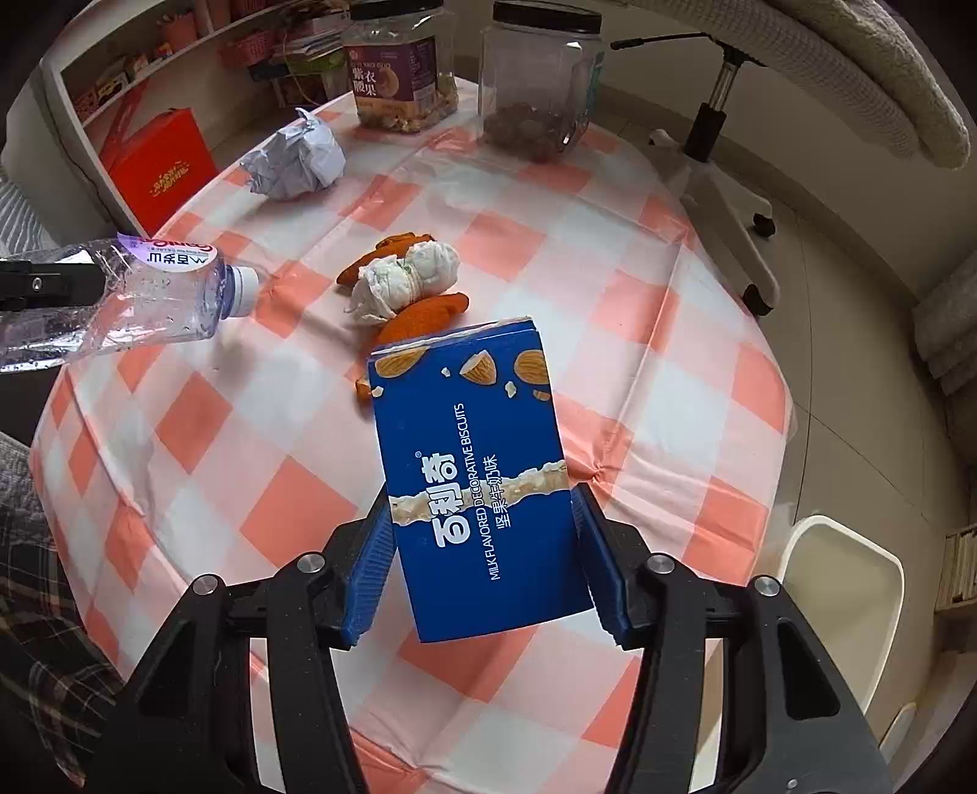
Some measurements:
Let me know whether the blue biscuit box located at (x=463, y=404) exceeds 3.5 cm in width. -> Yes.
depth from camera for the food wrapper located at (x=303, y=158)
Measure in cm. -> 25.9 cm.
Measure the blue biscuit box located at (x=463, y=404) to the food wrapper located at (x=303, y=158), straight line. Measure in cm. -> 30.6 cm.
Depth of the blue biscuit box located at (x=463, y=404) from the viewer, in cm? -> 11.8 cm.
